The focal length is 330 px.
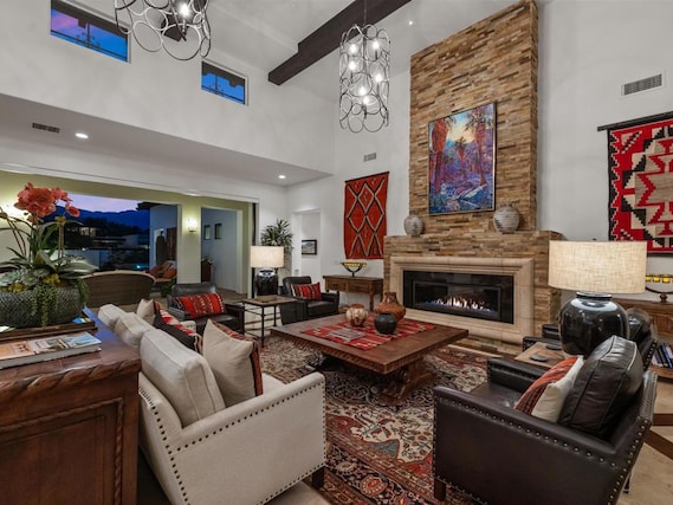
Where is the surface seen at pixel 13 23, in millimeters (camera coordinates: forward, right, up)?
(3539, -3415, 2429)

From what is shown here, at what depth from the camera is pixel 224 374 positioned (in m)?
1.44

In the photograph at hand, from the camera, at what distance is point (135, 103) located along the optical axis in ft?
14.2

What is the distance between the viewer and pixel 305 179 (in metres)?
7.32

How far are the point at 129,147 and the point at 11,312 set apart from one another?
15.7ft

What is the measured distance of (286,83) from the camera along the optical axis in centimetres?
605

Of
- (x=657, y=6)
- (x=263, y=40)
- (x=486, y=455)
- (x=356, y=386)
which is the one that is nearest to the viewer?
(x=486, y=455)

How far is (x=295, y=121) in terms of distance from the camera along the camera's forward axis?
619 centimetres

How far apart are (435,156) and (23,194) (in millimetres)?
4819

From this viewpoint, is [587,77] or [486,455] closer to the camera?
[486,455]

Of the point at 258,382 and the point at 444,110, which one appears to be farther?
the point at 444,110

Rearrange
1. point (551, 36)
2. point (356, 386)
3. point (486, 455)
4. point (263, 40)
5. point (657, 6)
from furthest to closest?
point (263, 40), point (551, 36), point (657, 6), point (356, 386), point (486, 455)

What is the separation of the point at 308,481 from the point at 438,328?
1997mm

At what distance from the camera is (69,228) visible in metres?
7.56

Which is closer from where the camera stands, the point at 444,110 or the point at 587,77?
the point at 587,77

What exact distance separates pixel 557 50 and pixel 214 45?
4.81m

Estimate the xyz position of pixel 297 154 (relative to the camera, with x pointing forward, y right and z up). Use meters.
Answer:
(6.17, -0.72, 1.83)

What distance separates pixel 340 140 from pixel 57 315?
243 inches

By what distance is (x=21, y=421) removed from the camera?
91cm

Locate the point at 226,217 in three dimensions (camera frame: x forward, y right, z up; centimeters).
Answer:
(995, -329, 107)

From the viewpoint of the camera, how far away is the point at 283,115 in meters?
6.02

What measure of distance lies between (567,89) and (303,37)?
375 centimetres

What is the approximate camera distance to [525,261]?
12.9ft
